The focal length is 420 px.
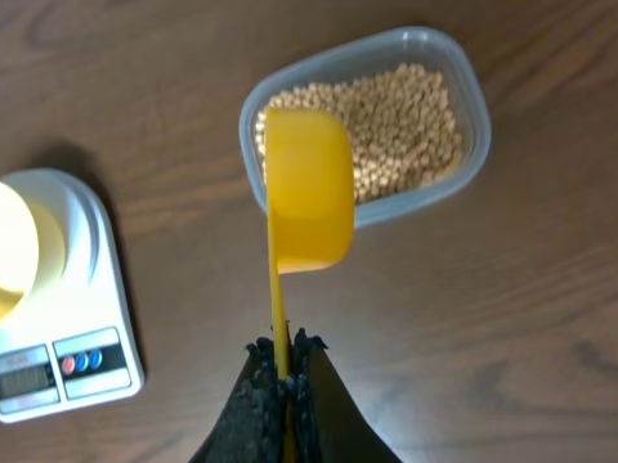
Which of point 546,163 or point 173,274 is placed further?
point 173,274

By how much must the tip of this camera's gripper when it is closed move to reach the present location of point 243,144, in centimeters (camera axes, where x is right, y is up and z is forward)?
(-3.8, 9.5, 19.5)

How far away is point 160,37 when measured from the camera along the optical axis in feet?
1.288

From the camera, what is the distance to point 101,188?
0.385 meters

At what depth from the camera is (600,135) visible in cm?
32.8

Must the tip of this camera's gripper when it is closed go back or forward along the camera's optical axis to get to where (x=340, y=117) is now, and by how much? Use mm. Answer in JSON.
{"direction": "forward", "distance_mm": 206}

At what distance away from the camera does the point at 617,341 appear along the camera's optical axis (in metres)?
0.313

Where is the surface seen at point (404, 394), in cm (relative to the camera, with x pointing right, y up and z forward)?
(7.3, -12.6, 32.9)

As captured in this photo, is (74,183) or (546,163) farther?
(74,183)

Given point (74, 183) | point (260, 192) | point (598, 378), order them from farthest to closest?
1. point (74, 183)
2. point (598, 378)
3. point (260, 192)

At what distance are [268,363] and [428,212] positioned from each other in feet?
0.899

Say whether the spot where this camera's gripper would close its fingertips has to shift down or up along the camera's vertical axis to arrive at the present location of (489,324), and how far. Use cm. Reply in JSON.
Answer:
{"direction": "down", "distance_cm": 3.6}

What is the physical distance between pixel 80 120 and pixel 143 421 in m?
0.293

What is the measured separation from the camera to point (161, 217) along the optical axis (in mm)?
373

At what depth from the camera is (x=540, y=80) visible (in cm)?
33.9

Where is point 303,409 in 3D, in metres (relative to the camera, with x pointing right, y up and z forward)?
(-0.001, -0.030, 0.070)

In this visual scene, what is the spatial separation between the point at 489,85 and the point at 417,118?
3.18 inches

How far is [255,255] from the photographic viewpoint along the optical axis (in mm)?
357

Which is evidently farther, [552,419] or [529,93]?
[529,93]

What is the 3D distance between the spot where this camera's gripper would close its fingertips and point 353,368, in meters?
0.257

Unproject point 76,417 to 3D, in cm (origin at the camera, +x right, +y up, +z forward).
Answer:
(-21.4, -17.1, 36.6)

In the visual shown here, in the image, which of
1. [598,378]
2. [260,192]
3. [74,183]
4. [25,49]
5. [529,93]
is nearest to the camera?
[260,192]

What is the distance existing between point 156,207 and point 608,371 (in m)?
0.377

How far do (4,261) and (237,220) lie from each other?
0.208 metres

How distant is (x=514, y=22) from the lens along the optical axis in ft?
1.137

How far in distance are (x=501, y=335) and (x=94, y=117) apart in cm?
40.8

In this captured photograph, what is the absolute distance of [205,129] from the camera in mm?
375
